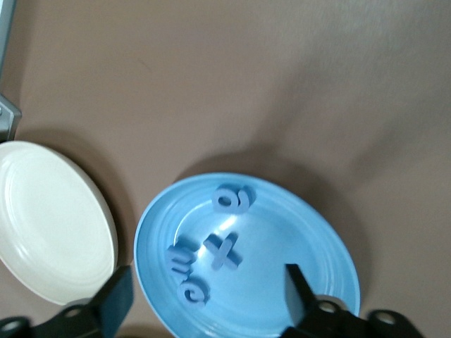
**Question:** With 0.07 m more along my pointing direction, would I still be short of the cream plate at (x=50, y=219)?
**Answer:** Yes

**Question:** How much lateral travel brings the tool tip in line with the cream plate at (x=50, y=219)?
**Answer:** 0.194 m left

